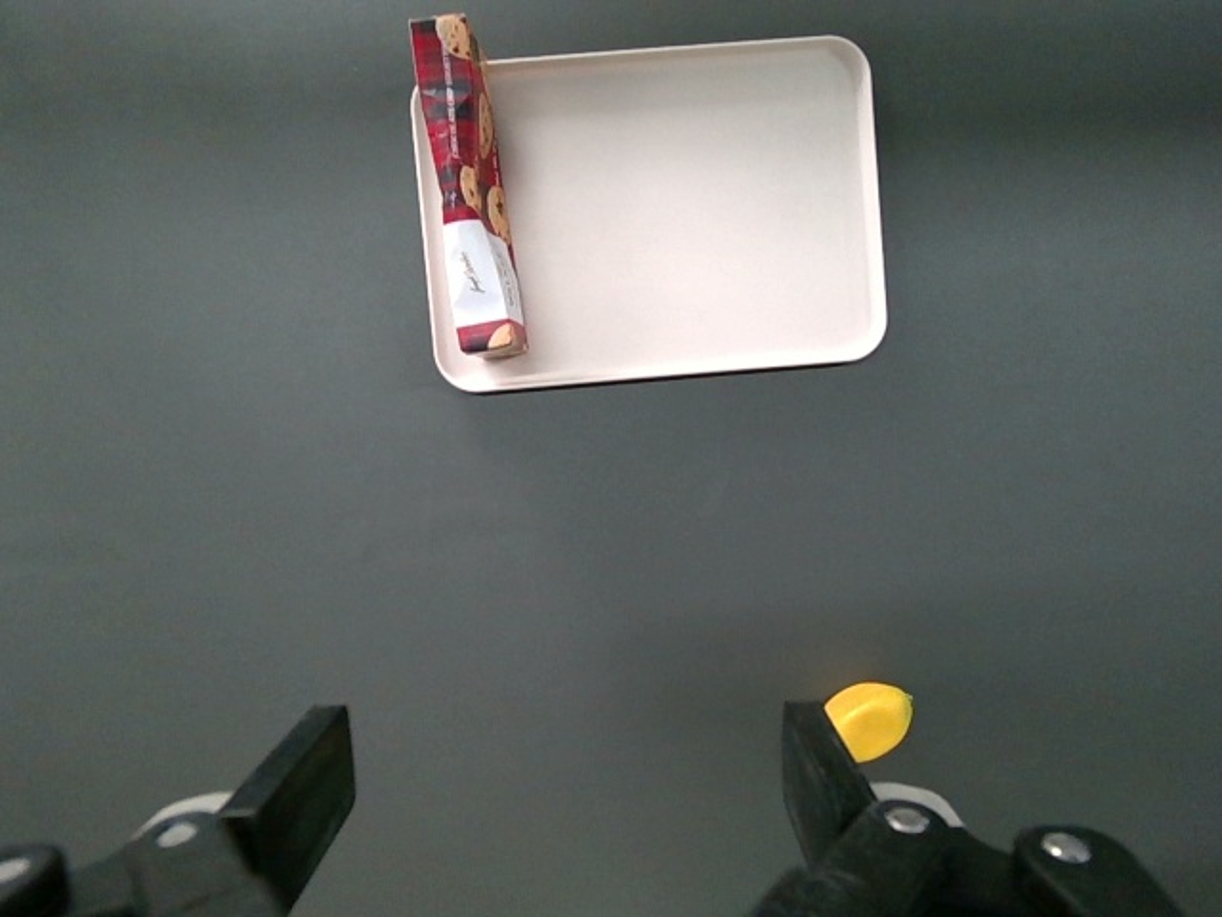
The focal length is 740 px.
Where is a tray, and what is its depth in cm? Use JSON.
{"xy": [707, 209], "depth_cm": 60.2}
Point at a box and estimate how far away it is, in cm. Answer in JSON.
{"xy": [472, 182], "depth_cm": 54.3}
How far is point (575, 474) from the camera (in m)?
0.615
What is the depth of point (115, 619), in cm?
61.8
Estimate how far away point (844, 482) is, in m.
0.618
